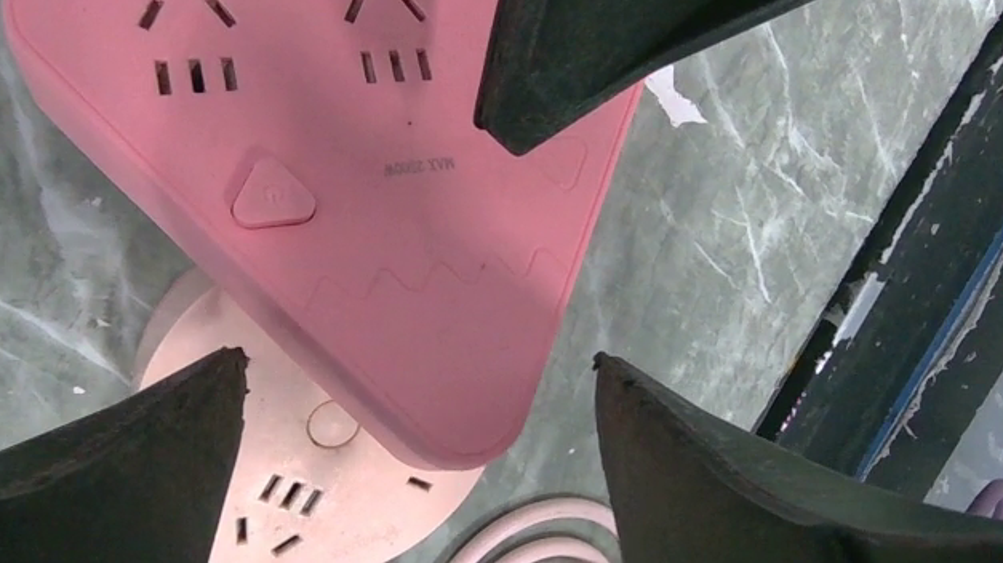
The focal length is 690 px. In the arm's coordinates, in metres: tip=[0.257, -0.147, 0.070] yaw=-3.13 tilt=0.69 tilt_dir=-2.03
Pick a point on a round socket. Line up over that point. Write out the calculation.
Round socket: pixel (298, 514)
Spot straight below the gripper: (417, 366)
Error right in the image ≈ -0.023 m
Error up in the image ≈ -0.054 m
Image right, in the arm's axes = (cos(yaw), sin(yaw)) = (cos(-3.13), sin(-3.13)) = (-1.000, -0.012)
Image up, in the arm's axes = (-sin(yaw), cos(yaw)) = (0.012, -1.000)
Move = error right * image right + error up * image up = -0.023 * (-1.000, -0.012) + (-0.054) * (0.012, -1.000) = (0.022, 0.054) m
New position = tip + move = (0.257, -0.147) + (0.022, 0.054) = (0.279, -0.093) m
Length of the move = sqrt(0.022^2 + 0.054^2) = 0.058 m
Lined up already (within 0.02 m)? 0.058 >= 0.02, so no
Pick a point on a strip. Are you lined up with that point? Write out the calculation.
Strip: pixel (331, 170)
Spot straight below the gripper: (417, 366)
Error right in the image ≈ -0.016 m
Error up in the image ≈ 0.041 m
Image right, in the arm's axes = (cos(yaw), sin(yaw)) = (cos(-3.13), sin(-3.13)) = (-1.000, -0.012)
Image up, in the arm's axes = (-sin(yaw), cos(yaw)) = (0.012, -1.000)
Move = error right * image right + error up * image up = -0.016 * (-1.000, -0.012) + 0.041 * (0.012, -1.000) = (0.016, -0.041) m
New position = tip + move = (0.257, -0.147) + (0.016, -0.041) = (0.273, -0.188) m
Length of the move = sqrt(0.016^2 + (-0.041)^2) = 0.044 m
Lined up (within 0.02 m)? 0.044 >= 0.02, so no
